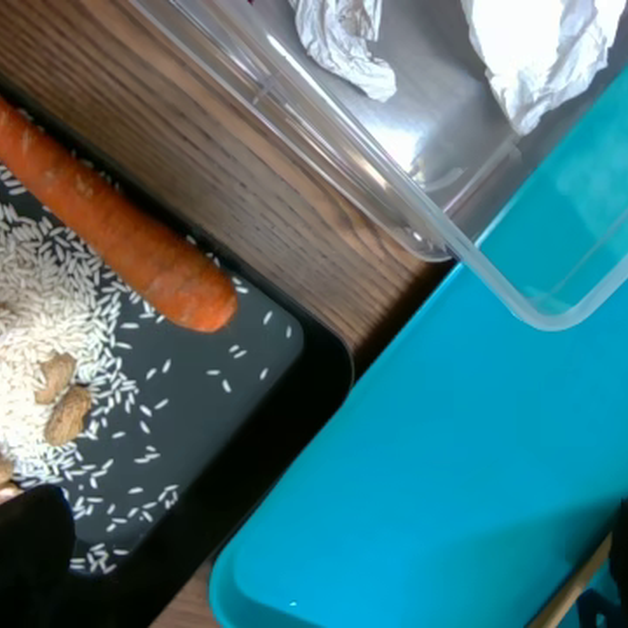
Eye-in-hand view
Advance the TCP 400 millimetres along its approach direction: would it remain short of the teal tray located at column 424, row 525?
no
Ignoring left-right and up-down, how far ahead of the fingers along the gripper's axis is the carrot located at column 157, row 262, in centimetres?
12.8 centimetres
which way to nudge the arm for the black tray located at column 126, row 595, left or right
left
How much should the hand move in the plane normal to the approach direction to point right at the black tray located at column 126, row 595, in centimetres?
left by 10.4 centimetres; down by 16.8 centimetres
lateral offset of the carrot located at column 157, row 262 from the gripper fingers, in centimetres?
left by 6.9 centimetres
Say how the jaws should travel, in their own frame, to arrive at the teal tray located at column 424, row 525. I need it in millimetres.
right by 49 millimetres; down by 192 millimetres; forward by 180 millimetres
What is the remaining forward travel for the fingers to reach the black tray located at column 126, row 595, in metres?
0.113 metres
